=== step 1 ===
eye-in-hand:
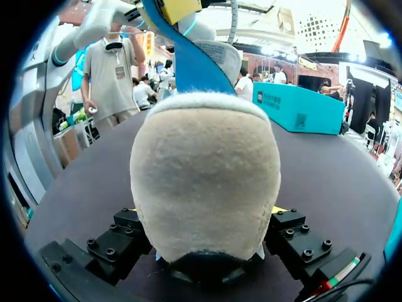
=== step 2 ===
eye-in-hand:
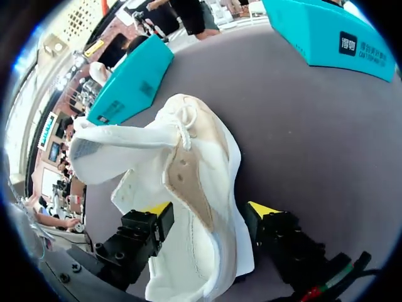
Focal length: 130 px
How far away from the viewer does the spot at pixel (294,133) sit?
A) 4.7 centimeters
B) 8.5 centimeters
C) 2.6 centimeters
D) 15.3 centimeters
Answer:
D)
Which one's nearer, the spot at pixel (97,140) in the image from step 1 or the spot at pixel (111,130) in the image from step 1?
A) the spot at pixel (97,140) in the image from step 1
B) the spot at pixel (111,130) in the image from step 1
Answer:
A)
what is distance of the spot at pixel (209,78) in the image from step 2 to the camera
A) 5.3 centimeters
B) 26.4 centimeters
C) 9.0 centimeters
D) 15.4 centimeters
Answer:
B)
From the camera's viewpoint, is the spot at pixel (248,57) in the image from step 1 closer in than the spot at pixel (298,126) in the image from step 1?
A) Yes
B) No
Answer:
B)
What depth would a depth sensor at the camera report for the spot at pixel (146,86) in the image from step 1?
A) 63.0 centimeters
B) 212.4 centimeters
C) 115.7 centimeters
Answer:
B)
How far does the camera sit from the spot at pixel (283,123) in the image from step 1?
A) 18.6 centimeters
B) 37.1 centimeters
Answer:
B)
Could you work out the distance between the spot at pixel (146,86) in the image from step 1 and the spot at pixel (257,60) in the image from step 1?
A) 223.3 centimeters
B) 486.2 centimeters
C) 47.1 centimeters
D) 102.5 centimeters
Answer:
B)
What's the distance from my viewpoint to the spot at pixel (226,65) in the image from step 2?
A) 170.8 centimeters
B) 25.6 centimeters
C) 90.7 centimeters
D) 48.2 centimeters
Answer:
B)
